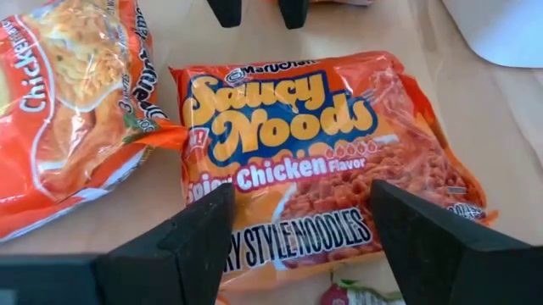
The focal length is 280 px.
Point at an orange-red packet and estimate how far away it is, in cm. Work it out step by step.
Position in the image: (308, 127)
Edge pixels: (185, 189), (434, 116)
Size in pixels = sqrt((434 - 185)**2 + (189 - 116)**2) = 259 px
Real size ~ 12.1 cm
Depth = focal length * real size / size in pixels = 280 * 12.1 / 259 = 13.1 cm
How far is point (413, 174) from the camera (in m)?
0.113
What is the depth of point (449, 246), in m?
0.061
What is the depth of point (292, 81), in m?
0.133
